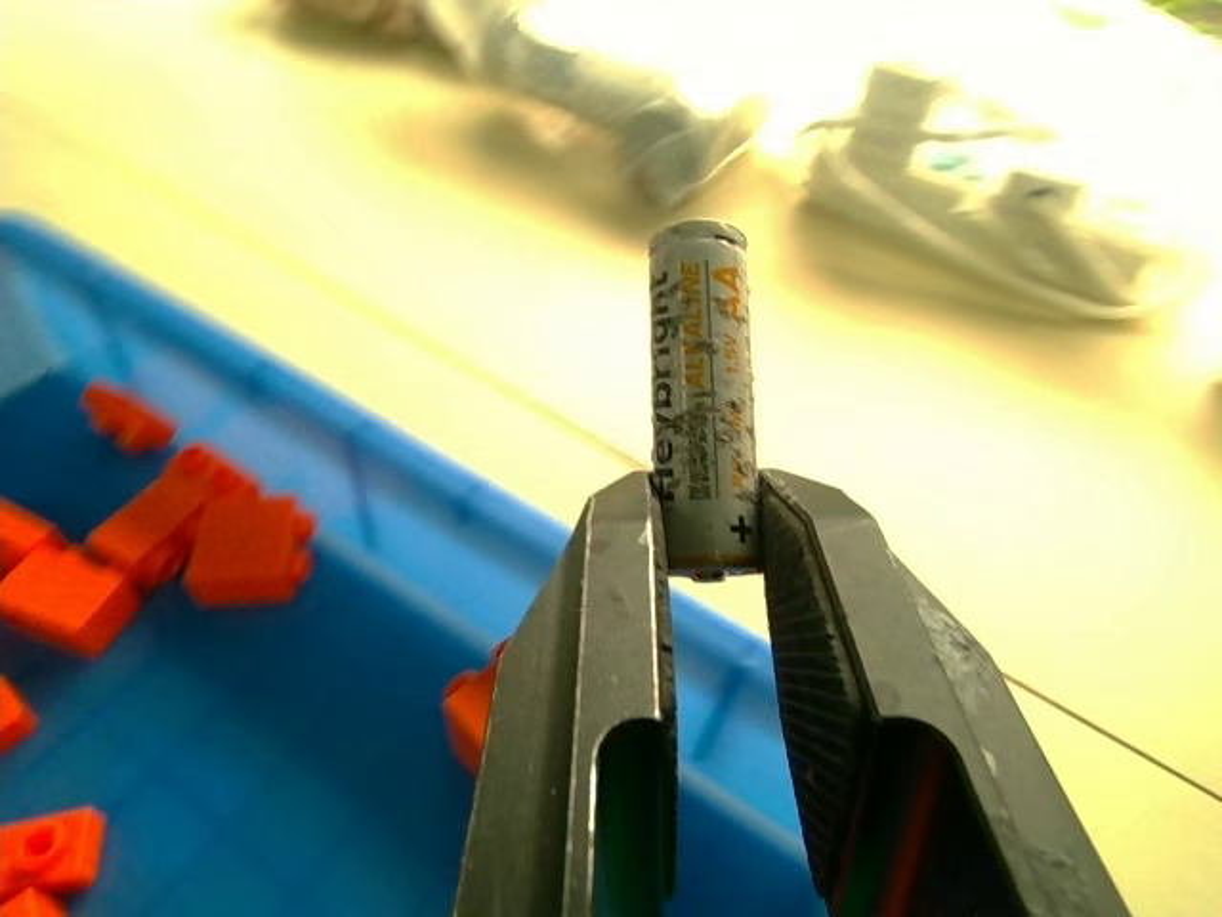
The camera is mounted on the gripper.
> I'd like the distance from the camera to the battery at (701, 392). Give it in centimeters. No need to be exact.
Somewhere near 10 centimeters.
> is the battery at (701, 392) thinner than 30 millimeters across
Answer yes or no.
yes
